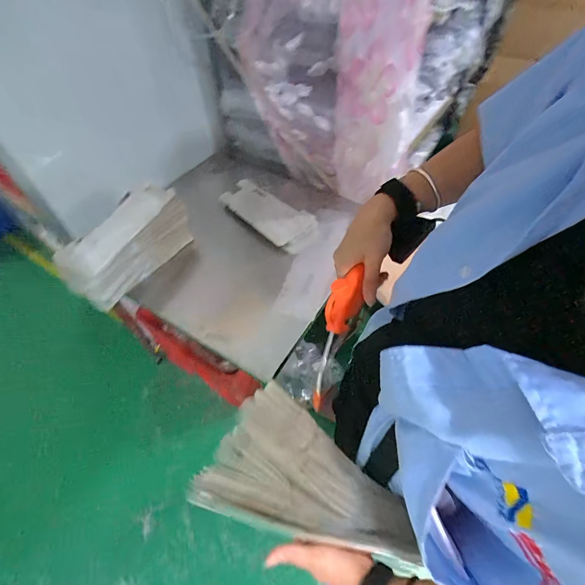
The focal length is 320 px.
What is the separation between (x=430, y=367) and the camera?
22.2cm

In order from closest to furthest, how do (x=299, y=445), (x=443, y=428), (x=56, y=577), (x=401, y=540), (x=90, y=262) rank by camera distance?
(x=443, y=428)
(x=401, y=540)
(x=299, y=445)
(x=90, y=262)
(x=56, y=577)

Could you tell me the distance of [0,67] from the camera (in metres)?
0.642

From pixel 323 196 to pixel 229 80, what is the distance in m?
0.459

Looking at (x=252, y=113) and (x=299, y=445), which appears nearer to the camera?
(x=299, y=445)

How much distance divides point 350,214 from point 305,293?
0.337 meters

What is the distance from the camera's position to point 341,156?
3.047ft

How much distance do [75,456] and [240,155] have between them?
4.078 feet

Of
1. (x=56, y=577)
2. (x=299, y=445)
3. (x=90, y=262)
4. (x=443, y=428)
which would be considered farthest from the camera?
(x=56, y=577)

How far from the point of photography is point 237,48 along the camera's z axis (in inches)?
32.85

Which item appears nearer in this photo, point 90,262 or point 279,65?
point 90,262

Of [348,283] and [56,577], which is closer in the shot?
[348,283]

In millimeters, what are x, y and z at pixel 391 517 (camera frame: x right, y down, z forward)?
(114, 259, 371)

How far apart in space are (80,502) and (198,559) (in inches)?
17.78

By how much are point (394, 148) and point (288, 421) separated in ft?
2.417

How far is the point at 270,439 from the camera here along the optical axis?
1.366ft

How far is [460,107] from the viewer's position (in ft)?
7.020

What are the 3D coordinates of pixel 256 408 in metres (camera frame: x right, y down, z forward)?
(-0.051, 0.162, 0.451)

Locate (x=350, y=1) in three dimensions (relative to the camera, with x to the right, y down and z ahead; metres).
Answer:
(0.111, -0.557, 0.619)

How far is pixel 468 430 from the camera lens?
0.189 m

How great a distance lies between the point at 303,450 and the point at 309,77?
904 millimetres

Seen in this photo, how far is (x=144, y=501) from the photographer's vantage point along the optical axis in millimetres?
1136

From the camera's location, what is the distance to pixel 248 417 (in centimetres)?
43.5
